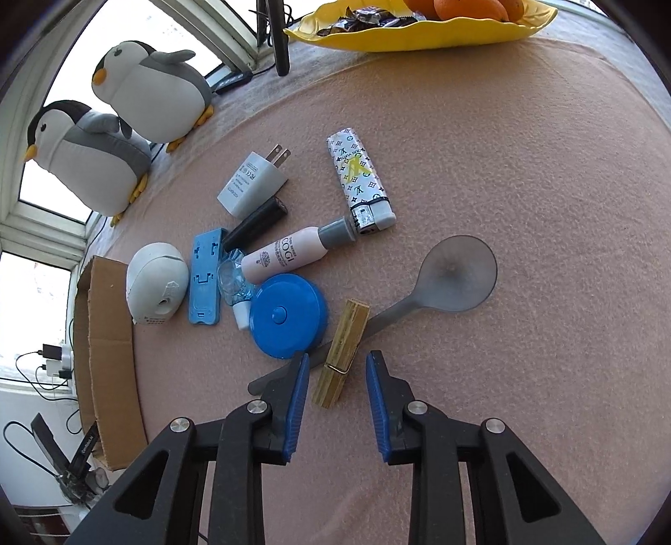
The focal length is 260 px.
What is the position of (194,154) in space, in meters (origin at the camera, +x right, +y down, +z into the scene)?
(-0.182, -0.174, 0.260)

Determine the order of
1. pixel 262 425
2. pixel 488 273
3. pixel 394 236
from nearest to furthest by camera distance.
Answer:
1. pixel 262 425
2. pixel 488 273
3. pixel 394 236

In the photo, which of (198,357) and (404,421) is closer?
(404,421)

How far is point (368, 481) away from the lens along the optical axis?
119 millimetres

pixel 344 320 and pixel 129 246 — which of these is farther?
pixel 129 246

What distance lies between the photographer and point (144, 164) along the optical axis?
0.986 feet

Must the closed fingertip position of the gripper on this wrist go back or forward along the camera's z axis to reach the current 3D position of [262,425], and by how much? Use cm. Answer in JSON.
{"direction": "back", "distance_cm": 5.8}

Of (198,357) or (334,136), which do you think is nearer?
(334,136)

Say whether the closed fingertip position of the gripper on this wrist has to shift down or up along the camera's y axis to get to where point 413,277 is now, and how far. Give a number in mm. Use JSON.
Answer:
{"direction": "up", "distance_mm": 44}

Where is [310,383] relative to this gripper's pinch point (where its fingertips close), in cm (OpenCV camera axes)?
(-1.7, 1.8, 1.5)

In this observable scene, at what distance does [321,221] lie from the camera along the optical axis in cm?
16.0

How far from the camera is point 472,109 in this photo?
0.131 metres

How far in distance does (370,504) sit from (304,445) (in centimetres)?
5.7

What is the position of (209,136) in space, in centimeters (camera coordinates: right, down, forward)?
(-15.9, -19.4, 25.4)

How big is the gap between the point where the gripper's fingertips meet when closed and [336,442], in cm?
5.1

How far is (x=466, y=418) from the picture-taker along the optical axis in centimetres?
10.7

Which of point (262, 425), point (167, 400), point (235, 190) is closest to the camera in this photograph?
point (262, 425)

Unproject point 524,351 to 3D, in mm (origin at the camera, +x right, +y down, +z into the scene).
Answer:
(93, 30, 102)

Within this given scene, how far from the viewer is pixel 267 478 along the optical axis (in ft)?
0.470

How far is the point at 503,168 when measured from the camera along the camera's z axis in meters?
0.119

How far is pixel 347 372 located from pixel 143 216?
1.180 feet

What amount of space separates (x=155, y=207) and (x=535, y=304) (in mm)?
401

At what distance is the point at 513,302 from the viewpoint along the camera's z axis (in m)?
0.108

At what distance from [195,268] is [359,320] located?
152 mm

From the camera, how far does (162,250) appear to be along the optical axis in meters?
0.175

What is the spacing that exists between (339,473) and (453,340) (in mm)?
101

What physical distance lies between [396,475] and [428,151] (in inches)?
7.61
